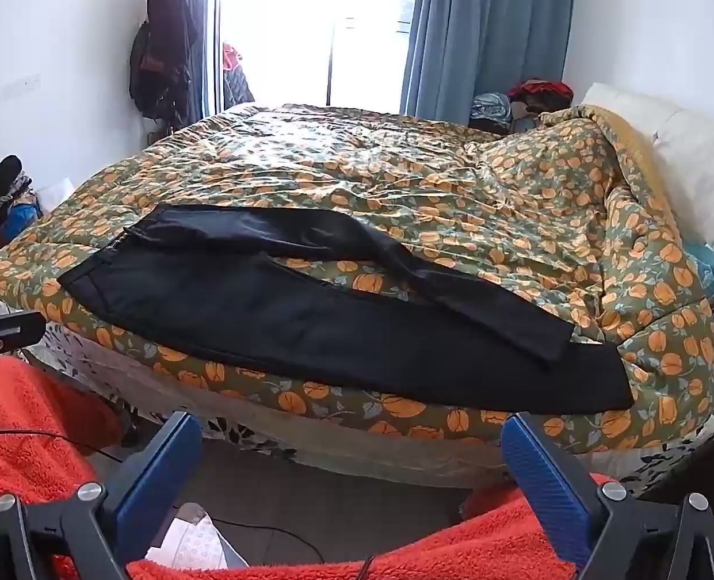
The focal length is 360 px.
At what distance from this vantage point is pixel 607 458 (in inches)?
15.94

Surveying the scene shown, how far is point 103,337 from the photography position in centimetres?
44.2

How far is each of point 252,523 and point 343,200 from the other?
0.816 meters

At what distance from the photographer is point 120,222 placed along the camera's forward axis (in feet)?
2.247

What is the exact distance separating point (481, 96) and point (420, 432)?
2504mm

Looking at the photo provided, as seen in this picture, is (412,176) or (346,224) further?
(412,176)

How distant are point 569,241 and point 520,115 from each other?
1.832m

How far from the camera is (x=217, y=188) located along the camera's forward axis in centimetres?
83.0

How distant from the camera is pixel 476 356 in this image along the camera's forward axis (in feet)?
1.465

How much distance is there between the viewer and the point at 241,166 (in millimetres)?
970

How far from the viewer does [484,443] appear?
1.384 ft

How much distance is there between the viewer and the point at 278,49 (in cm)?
250.4

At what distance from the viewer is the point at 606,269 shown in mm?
707

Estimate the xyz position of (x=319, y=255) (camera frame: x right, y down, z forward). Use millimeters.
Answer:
(-63, -58, 595)

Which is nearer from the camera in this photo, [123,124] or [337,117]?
[337,117]

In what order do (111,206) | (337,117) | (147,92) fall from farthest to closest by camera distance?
1. (147,92)
2. (337,117)
3. (111,206)

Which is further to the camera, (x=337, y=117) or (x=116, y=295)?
(x=337, y=117)

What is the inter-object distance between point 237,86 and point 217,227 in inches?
114.59

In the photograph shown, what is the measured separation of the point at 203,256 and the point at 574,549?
1.988ft

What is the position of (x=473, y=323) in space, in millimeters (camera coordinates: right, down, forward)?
(165, 45, 482)

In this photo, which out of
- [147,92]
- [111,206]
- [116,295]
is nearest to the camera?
[116,295]

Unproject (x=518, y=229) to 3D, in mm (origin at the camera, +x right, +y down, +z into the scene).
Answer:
(395, -153, 798)

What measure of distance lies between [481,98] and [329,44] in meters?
1.296
